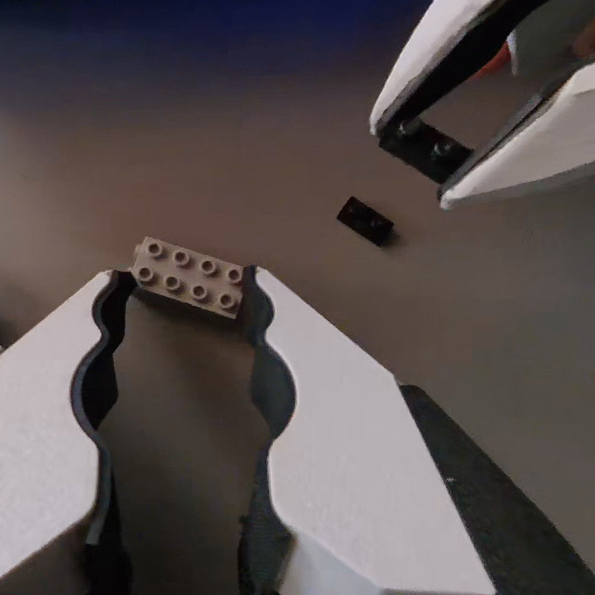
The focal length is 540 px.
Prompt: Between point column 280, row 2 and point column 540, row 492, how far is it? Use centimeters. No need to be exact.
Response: About 18 centimeters, straight-line.

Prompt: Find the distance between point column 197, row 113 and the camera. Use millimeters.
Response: Looks like 181 millimeters.

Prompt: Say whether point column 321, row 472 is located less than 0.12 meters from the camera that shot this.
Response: yes

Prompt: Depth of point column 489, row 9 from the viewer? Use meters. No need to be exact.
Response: Somewhere near 0.11 meters.

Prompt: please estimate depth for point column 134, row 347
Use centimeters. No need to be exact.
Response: 15 centimeters, roughly.

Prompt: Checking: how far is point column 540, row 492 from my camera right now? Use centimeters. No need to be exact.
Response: Depth: 17 centimeters.

